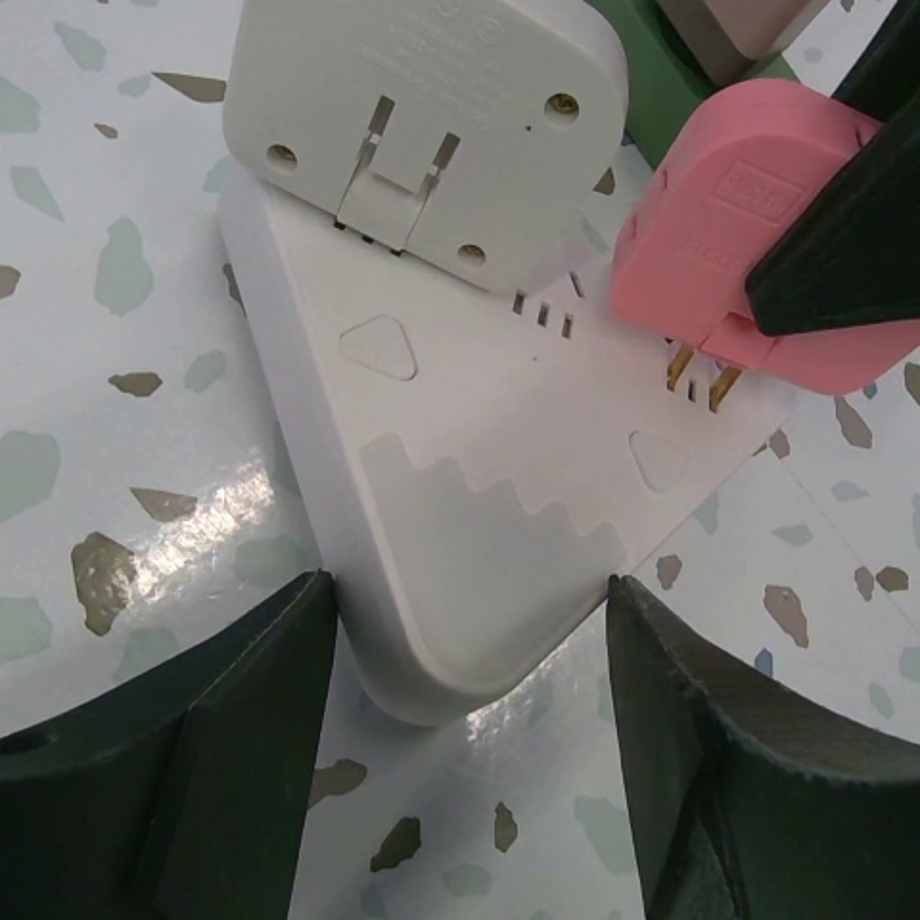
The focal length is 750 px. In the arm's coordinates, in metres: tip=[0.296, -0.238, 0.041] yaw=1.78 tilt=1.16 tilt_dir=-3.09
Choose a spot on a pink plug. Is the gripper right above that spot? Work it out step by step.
Pink plug: pixel (759, 148)
Where the gripper would land: (469, 589)
Offset right in the image: about 0.031 m
Offset up in the image: about 0.067 m
Image right, in the arm's axes = (cos(yaw), sin(yaw)) = (cos(1.78), sin(1.78)) = (-0.208, 0.978)
Image up, in the arm's axes = (-sin(yaw), cos(yaw)) = (-0.978, -0.208)
Move = offset right * image right + offset up * image up = 0.031 * (-0.208, 0.978) + 0.067 * (-0.978, -0.208) = (-0.072, 0.016) m
Goal = tip + move = (0.296, -0.238) + (-0.072, 0.016) = (0.224, -0.222) m
Length of the move = sqrt((-0.072)^2 + 0.016^2) = 0.074 m
Lined up (within 0.02 m)? 0.074 >= 0.02, so no
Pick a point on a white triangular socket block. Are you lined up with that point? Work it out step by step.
White triangular socket block: pixel (495, 451)
Where the gripper would land: (469, 589)
Offset right in the image: about 0.002 m
Offset up in the image: about 0.026 m
Image right, in the arm's axes = (cos(yaw), sin(yaw)) = (cos(1.78), sin(1.78)) = (-0.208, 0.978)
Image up, in the arm's axes = (-sin(yaw), cos(yaw)) = (-0.978, -0.208)
Move = offset right * image right + offset up * image up = 0.002 * (-0.208, 0.978) + 0.026 * (-0.978, -0.208) = (-0.026, -0.003) m
Goal = tip + move = (0.296, -0.238) + (-0.026, -0.003) = (0.270, -0.241) m
Length of the move = sqrt((-0.026)^2 + (-0.003)^2) = 0.026 m
Lined up (within 0.02 m)? 0.026 >= 0.02, so no
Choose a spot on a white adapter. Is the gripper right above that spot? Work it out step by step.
White adapter: pixel (449, 125)
Where the gripper would land: (469, 589)
Offset right in the image: about -0.017 m
Offset up in the image: about 0.075 m
Image right, in the arm's axes = (cos(yaw), sin(yaw)) = (cos(1.78), sin(1.78)) = (-0.208, 0.978)
Image up, in the arm's axes = (-sin(yaw), cos(yaw)) = (-0.978, -0.208)
Move = offset right * image right + offset up * image up = -0.017 * (-0.208, 0.978) + 0.075 * (-0.978, -0.208) = (-0.070, -0.032) m
Goal = tip + move = (0.296, -0.238) + (-0.070, -0.032) = (0.226, -0.270) m
Length of the move = sqrt((-0.070)^2 + (-0.032)^2) = 0.077 m
Lined up (within 0.02 m)? 0.077 >= 0.02, so no
